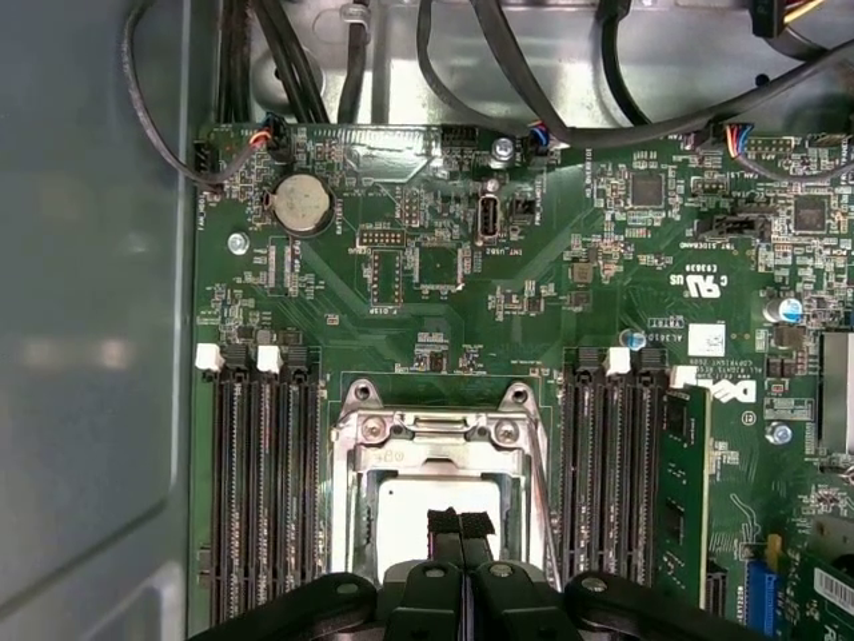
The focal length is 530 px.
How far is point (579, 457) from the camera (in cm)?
18.6
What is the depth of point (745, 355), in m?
0.187
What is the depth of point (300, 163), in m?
0.190
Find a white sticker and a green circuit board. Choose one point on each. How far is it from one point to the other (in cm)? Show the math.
White sticker: pixel (707, 339), depth ≈ 18.7 cm
Green circuit board: pixel (414, 301), depth ≈ 18.9 cm
Offset in the image plane ≈ 10.6 cm
Depth offset = 18.9 - 18.7 = 0.2 cm
Distance = √(offset in the image plane² + depth offset²) = √(10.6² + 0.2²) = 10.6 cm
